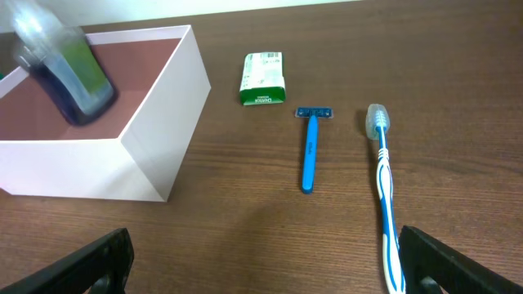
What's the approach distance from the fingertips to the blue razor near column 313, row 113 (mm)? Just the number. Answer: 227
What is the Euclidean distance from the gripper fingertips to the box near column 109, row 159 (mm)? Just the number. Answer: 171
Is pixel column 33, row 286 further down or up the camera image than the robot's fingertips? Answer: down
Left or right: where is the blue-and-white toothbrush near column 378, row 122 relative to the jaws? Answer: right
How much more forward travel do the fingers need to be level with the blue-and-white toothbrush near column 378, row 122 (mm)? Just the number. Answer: 182
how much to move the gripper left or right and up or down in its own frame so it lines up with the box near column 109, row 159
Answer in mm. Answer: left 122; down 28
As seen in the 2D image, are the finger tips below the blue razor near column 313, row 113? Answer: yes
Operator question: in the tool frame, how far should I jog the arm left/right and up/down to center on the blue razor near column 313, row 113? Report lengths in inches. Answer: right 2.4; down 0.9
